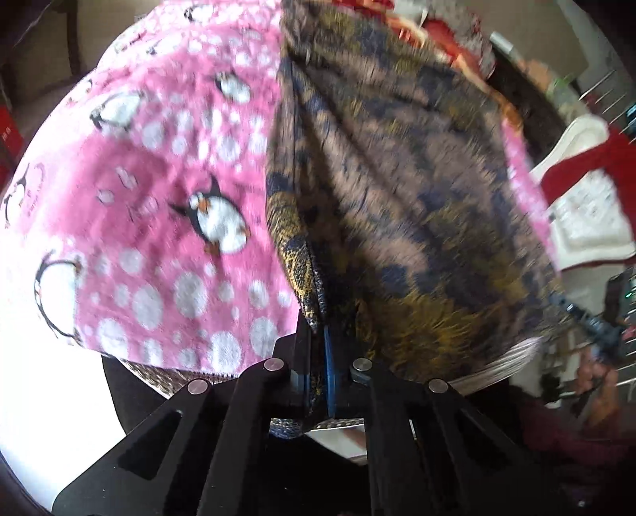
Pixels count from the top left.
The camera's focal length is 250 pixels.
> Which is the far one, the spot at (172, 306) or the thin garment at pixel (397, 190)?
The thin garment at pixel (397, 190)
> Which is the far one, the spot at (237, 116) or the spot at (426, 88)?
The spot at (426, 88)
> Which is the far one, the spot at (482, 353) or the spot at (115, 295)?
The spot at (482, 353)
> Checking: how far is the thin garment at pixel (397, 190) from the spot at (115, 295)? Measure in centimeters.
22.2 cm
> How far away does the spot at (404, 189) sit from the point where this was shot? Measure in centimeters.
20.6 cm
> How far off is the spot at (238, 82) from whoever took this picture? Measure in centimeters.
17.9 cm
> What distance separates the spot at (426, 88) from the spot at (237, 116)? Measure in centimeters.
28.6 cm
